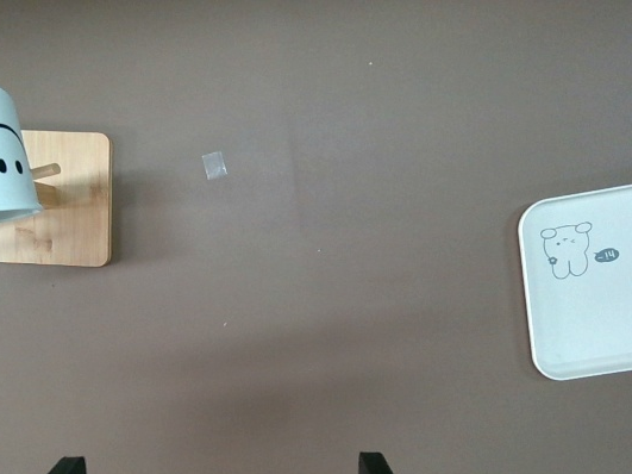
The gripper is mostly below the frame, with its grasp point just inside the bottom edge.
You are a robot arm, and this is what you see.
Report the distance the small pale scrap located at 216,167 lies ahead of the fingertips along the gripper's heading. Give it in inches. Round it. Number only.
=> 16
Based on this wrist cam shot, is the small pale scrap located at 216,167 left of where the TCP is now?
=> yes
Find how much the small pale scrap located at 216,167 is above or below the end effector axis, per the wrist camera. Give it in inches. Round it. Number only. Count down as positive.
=> -7
